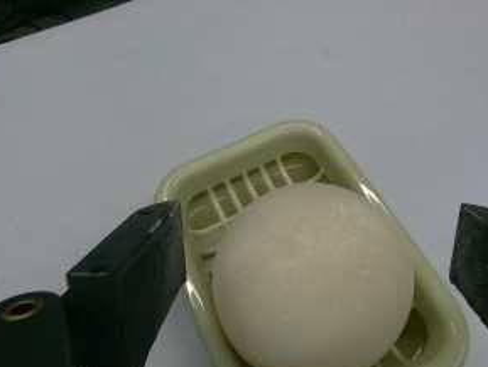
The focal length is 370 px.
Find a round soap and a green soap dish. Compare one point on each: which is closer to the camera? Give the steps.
Round soap: at (313, 269), depth ≈ 11.3 cm
Green soap dish: at (292, 153), depth ≈ 17.2 cm
Depths: 11.3 < 17.2
Answer: round soap
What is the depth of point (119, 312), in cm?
6.5
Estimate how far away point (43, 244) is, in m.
0.178
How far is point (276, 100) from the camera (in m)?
0.216
